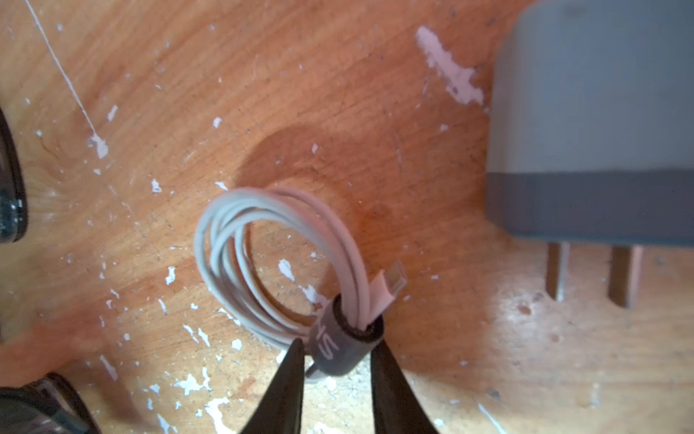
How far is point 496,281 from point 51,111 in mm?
243

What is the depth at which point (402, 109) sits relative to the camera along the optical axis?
0.263 feet

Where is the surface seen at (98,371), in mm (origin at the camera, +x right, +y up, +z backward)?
(-172, -107, -173)

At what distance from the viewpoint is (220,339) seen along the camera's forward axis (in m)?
0.127

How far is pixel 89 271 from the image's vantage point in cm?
15.7

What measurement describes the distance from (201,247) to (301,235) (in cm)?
5.0

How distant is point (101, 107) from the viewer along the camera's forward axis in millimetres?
128

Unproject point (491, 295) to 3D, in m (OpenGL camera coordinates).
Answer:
(0.050, -0.026, -0.081)

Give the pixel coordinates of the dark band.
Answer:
[349, 334]

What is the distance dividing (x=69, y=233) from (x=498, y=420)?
24.9 centimetres

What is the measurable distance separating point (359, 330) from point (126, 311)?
0.157 m

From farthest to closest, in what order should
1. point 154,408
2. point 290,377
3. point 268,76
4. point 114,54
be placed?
point 154,408 > point 114,54 > point 268,76 > point 290,377

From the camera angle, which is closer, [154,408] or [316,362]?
[316,362]

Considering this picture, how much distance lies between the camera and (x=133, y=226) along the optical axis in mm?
135

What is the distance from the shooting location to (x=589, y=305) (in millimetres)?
72

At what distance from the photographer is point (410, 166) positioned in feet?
0.270

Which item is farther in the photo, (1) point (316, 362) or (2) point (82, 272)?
(2) point (82, 272)

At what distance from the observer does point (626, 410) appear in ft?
0.241
